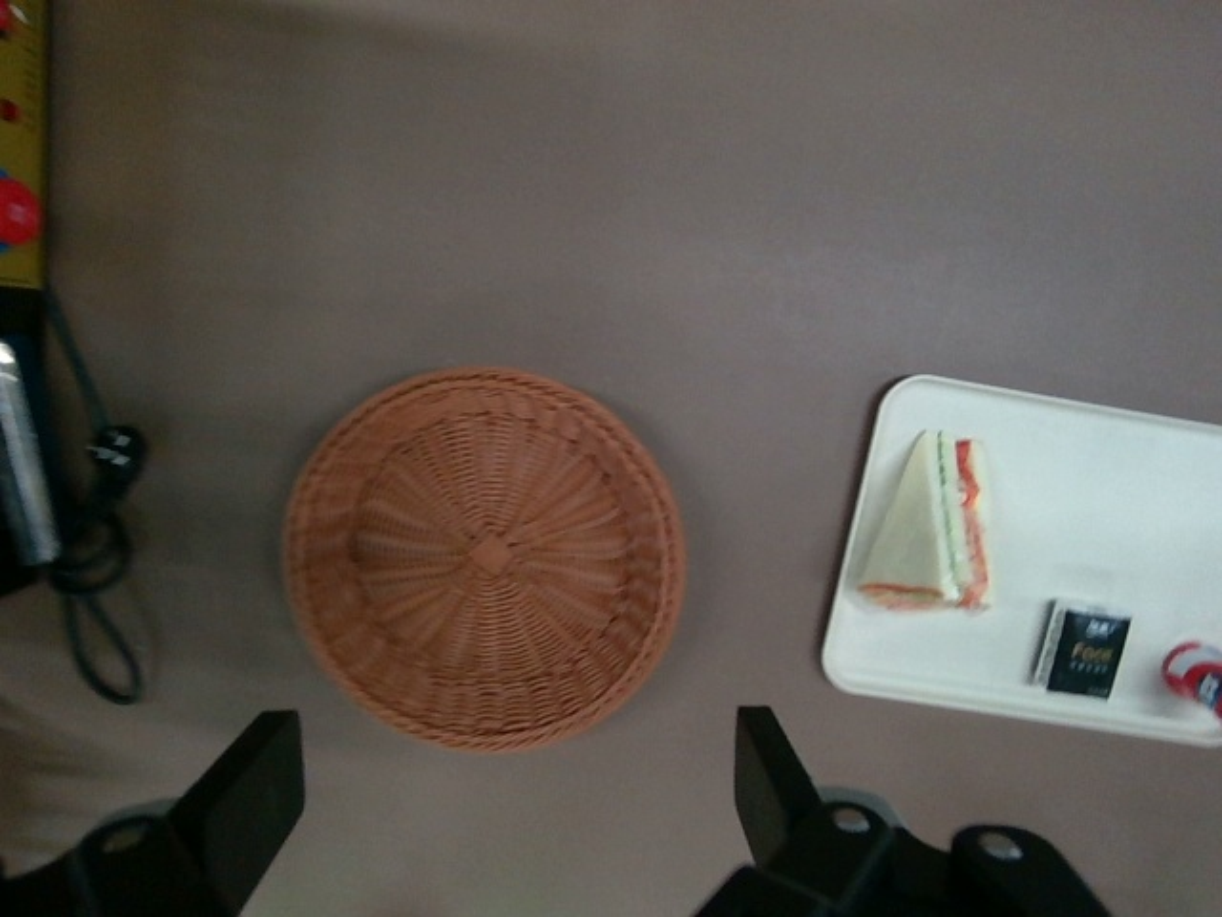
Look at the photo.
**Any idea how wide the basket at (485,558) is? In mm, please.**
290 mm

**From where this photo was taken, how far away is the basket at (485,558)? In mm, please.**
579 mm

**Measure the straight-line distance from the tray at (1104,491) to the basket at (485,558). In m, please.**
0.499 m

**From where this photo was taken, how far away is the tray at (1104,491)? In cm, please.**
59.3 cm

